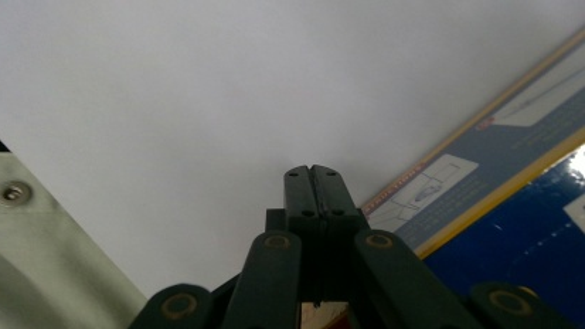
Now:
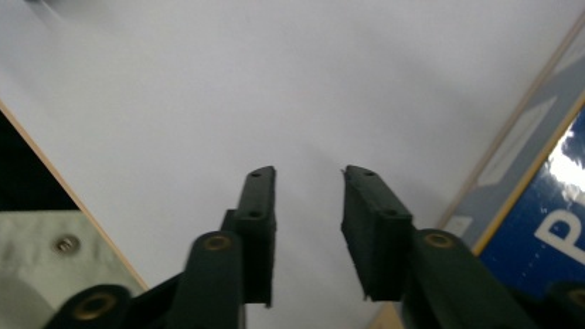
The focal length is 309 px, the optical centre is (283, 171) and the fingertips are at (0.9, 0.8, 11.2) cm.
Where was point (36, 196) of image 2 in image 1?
out of view
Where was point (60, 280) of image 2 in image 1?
[13, 233]
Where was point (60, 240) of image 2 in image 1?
[6, 188]
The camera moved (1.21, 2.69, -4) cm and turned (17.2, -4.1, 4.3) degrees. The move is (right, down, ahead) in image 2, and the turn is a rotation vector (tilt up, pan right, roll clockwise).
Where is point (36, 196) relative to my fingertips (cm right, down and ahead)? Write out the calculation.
Same point in image 1: out of view, so can't triangulate
Estimated depth ≈ 22.3 cm
Right of the camera ≈ -18.1 cm
Down from the camera ≈ 1.9 cm
From the fingertips = (right, down, depth) - fingertips = (-18.1, 1.9, 22.3) - (0.9, 0.8, 11.2) = (-19.0, 1.1, 11.1) cm
Is that point where the fingertips would close? no
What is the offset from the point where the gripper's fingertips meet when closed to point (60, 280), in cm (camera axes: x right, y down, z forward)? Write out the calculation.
Same point in image 1: (13, 233)
Lens distortion: small
Corrected for the turn = (13, 233) rotated by (-17.2, 4.1, -4.3) degrees = (30, 353)
Disparity in y = 353 - 280 = 73 px
Pixels from centre = 353 - 171 = 182 px
Depth = (focal length · move down - pixels from centre · move ahead) / disparity = (309 · 2.69 - 182 · (-4)) / 73 = (831.21 - (-728)) / 73 = 1559.21 / 73 = 21.4 cm
Right of the camera ≈ -15.7 cm
Down from the camera ≈ 7.6 cm
From the fingertips = (right, down, depth) - fingertips = (-15.7, 7.6, 21.4) - (0.9, 0.8, 11.2) = (-16.6, 6.8, 10.2) cm
Is that point where the fingertips would close? no
